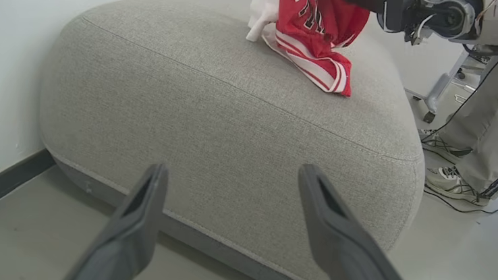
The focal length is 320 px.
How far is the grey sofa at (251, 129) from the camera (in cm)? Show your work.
Actual span ~ 54.7 cm
Edge pixels: (59, 33), (416, 212)
Apparent span = sqrt((416 - 59)**2 + (212 - 33)**2) = 399 px
Depth = focal length * actual span / apparent span = 320 * 54.7 / 399 = 43.9 cm
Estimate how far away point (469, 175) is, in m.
1.048
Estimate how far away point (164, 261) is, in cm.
56.3
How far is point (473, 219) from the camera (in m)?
1.063
